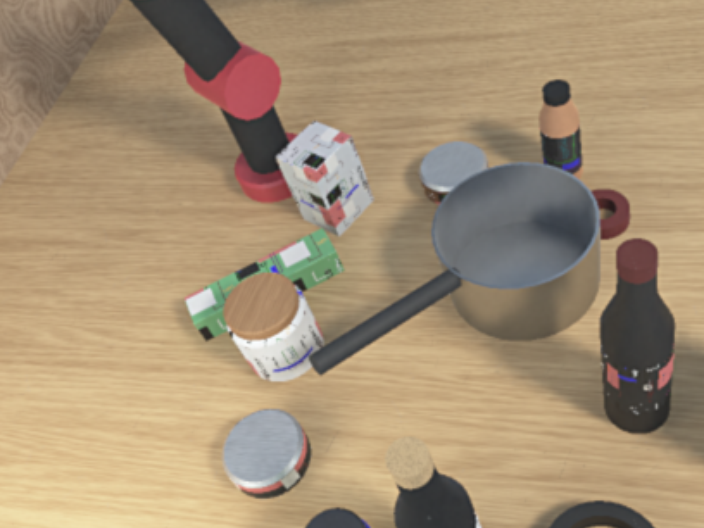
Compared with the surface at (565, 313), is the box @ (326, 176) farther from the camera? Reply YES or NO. YES
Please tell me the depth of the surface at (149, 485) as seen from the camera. 86.0 cm or so.
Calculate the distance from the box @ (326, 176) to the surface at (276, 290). Estimated: 16.6 cm.
